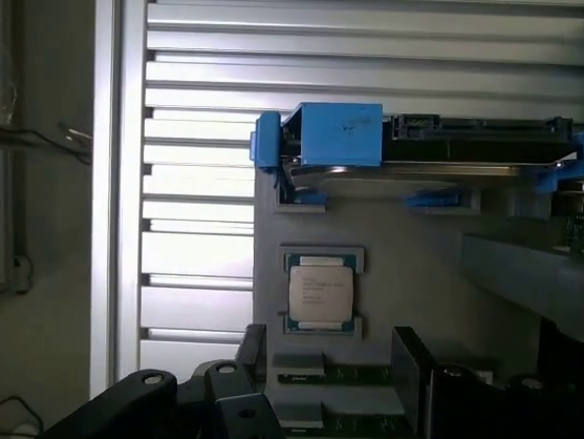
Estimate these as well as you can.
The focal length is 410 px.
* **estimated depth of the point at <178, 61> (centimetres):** 29
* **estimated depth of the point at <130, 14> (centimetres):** 29
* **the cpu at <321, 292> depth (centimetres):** 27
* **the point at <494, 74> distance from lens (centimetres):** 28
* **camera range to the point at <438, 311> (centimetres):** 28
